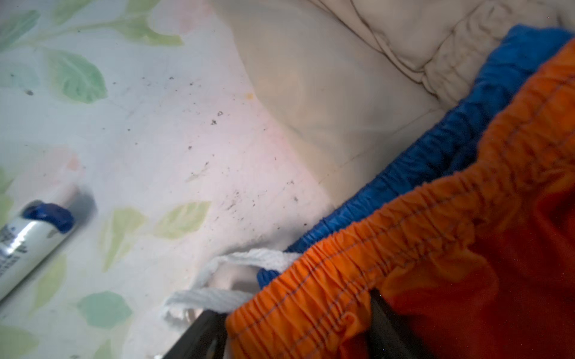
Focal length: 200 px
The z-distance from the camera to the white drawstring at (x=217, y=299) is 86 mm.
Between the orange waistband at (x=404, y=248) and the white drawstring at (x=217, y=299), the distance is 80 mm.
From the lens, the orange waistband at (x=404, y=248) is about 82 mm away.
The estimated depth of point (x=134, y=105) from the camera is 126 mm.
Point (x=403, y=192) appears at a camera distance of 100 mm.
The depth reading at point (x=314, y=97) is 127 mm.
